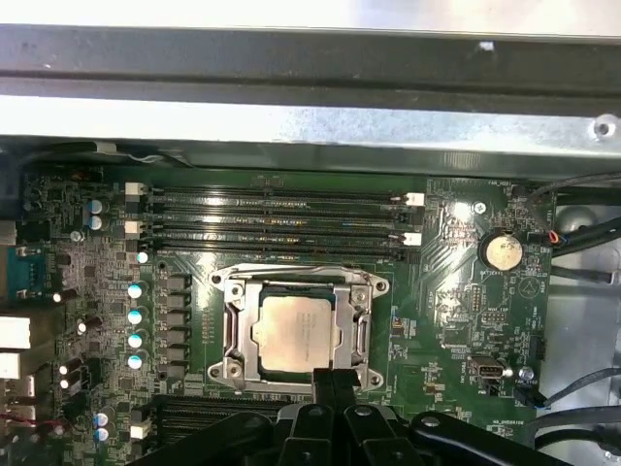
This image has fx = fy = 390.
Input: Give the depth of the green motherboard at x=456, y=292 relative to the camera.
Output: approx. 22.1 cm
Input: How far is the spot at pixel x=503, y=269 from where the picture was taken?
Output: approx. 21.4 cm
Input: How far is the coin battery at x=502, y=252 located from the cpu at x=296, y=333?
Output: approx. 12.3 cm
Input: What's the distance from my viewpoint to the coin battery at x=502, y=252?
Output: approx. 21.3 cm
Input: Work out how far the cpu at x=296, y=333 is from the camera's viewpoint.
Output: approx. 21.7 cm
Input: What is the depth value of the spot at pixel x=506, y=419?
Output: approx. 22.7 cm
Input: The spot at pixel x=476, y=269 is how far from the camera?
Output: approx. 22.0 cm
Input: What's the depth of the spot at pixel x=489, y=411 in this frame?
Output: approx. 22.7 cm
